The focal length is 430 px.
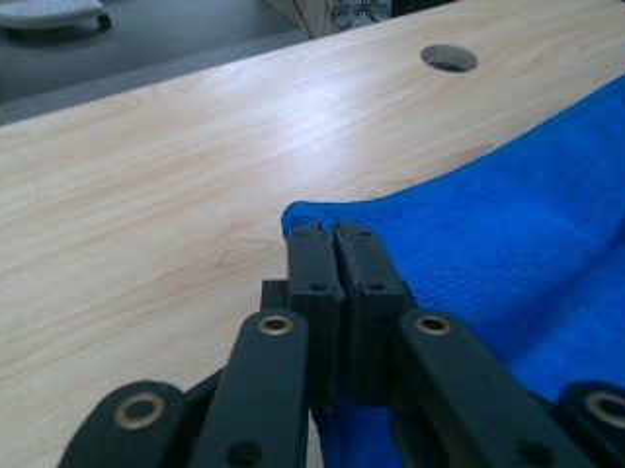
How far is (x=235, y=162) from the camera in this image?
272mm

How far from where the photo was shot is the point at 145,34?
5.187 feet

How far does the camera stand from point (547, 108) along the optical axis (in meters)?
0.331

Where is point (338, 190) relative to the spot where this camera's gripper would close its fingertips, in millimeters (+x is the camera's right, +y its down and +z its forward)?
(13, -34, 147)

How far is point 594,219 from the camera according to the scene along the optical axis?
0.188 m

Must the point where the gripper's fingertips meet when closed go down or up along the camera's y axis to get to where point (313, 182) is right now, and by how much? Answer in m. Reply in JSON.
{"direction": "up", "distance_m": 0.040}

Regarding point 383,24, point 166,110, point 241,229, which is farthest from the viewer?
point 383,24

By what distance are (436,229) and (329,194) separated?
0.377ft

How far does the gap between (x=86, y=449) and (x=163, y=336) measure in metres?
0.151

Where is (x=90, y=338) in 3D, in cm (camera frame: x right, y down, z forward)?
(-10.3, 4.8, 18.9)

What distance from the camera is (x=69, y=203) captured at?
0.793ft

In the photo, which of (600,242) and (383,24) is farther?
(383,24)

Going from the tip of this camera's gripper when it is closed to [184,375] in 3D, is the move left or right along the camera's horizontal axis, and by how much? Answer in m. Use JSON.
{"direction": "left", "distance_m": 0.058}

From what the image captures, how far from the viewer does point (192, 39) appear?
5.157 ft

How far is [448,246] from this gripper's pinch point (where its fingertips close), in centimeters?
5.5

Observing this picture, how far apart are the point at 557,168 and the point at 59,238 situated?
0.248 m

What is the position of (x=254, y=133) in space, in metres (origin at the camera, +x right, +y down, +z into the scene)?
(-0.041, -0.070, 0.293)

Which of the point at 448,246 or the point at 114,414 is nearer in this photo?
the point at 114,414

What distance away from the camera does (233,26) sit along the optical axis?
1.660 m

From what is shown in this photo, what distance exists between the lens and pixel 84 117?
11.63 inches

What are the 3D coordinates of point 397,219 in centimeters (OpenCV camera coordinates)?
(2.9, -0.5, 14.8)

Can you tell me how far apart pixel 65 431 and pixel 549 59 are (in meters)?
0.441

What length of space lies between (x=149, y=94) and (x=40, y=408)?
0.235 metres

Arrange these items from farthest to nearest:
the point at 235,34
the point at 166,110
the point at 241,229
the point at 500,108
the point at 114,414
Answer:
the point at 235,34, the point at 500,108, the point at 166,110, the point at 241,229, the point at 114,414

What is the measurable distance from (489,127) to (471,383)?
0.289 meters

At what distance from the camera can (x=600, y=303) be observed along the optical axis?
0.704ft

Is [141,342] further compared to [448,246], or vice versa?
[141,342]
